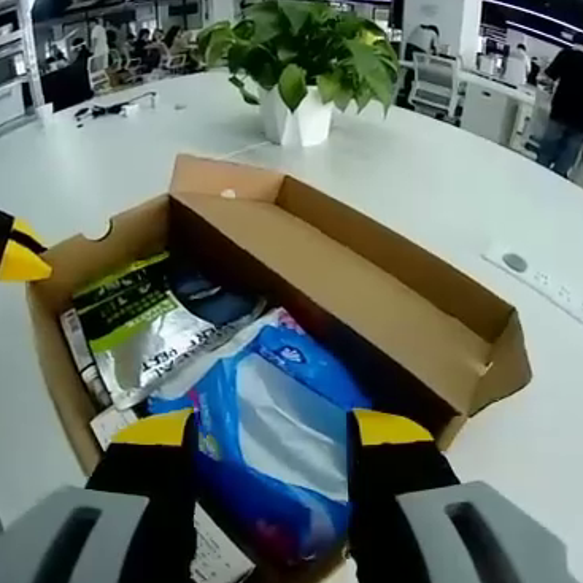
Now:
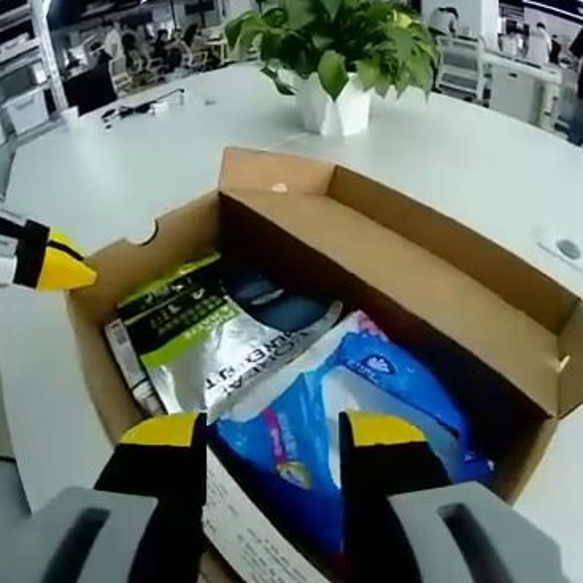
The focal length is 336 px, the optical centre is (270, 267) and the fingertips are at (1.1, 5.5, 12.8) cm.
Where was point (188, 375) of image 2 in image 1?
[128, 360]
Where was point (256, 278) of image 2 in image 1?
[196, 276]
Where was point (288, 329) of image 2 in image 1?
[219, 322]
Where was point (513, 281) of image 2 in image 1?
[447, 290]
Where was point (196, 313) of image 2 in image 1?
[140, 305]
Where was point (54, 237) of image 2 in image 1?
[18, 227]
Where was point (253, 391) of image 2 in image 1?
[181, 374]
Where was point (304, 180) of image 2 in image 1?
[252, 187]
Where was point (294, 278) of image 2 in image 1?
[231, 277]
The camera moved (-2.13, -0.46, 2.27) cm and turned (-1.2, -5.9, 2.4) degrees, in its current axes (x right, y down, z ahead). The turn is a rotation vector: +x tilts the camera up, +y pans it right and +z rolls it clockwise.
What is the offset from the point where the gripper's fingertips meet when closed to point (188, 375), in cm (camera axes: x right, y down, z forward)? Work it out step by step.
Same point in image 1: (128, 360)
Lens distortion: too large to triangulate
Estimated depth ≈ 18.8 cm
Right of the camera ≈ -4.9 cm
Down from the camera ≈ 6.4 cm
From the fingertips = (right, down, depth) - fingertips = (-4.9, 6.4, 18.8) - (1.1, 5.5, 12.8) = (-6.0, 0.9, 6.0) cm
If I closed now, would that point be between the fingertips? no
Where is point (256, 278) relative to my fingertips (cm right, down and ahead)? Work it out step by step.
Same point in image 1: (196, 276)
Lens distortion: small
Without the rotation = (196, 276) rotated by (1.2, 5.9, -2.4) degrees = (232, 271)
Parallax in x = 232 - 256 = -24 px
Pixels from centre = 232 - 270 = -38 px
Depth = (focal length * move right - pixels from centre * move ahead) / parallax = (336 * (-2.13) - (-38) * 2.27) / (-24) = (-715.68 - (-86.26)) / (-24) = -629.42 / (-24) = 26.2 cm
Right of the camera = (x - centre x) * depth / focal length = (256 - 270) * 26.2 / 336 = -1.1 cm
Down from the camera = (y - centre y) * depth / focal length = (278 - 267) * 26.2 / 336 = 0.9 cm
From the fingertips = (right, down, depth) - fingertips = (-1.1, 0.9, 26.2) - (1.1, 5.5, 12.8) = (-2.2, -4.6, 13.4) cm
If I closed now, would that point be between the fingertips? no
